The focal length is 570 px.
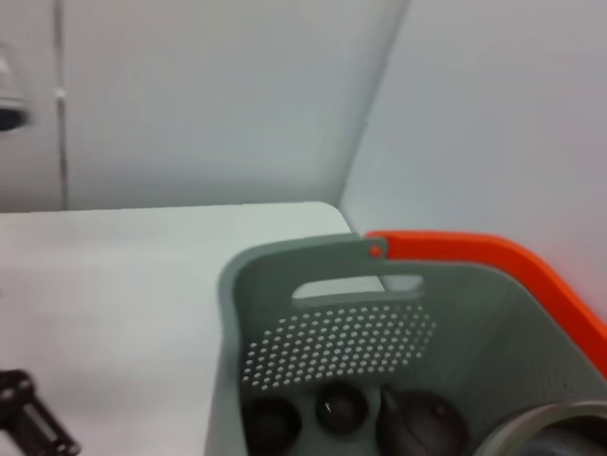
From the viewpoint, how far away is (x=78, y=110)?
2.068 ft

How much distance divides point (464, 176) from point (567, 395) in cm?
21.7

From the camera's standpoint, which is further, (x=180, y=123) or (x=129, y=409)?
(x=180, y=123)

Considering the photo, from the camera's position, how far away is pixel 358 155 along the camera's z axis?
74.2 cm

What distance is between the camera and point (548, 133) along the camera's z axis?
46.1 centimetres

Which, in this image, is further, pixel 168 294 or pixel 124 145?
pixel 124 145

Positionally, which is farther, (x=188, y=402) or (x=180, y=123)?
(x=180, y=123)

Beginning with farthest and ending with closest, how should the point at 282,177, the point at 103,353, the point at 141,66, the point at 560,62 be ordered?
1. the point at 282,177
2. the point at 141,66
3. the point at 103,353
4. the point at 560,62

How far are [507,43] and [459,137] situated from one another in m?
0.097

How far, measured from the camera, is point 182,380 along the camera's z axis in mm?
513

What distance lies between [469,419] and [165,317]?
29.9cm

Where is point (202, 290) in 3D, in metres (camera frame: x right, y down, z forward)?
(-0.111, 0.062, 0.598)

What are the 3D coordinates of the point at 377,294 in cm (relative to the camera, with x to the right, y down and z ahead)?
(5.4, 5.1, 46.1)

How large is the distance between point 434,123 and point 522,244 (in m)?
0.174

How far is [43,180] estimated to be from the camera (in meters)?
0.671

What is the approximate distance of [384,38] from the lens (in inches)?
25.32

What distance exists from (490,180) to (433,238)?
0.121 meters

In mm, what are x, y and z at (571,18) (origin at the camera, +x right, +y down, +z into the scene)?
(193, -156, 426)

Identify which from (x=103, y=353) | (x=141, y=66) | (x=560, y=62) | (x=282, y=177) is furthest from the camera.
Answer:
(x=282, y=177)

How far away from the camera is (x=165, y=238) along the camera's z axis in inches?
25.37

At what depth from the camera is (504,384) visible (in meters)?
0.477

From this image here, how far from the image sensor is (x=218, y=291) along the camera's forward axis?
0.344m

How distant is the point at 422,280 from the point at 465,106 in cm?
18.9
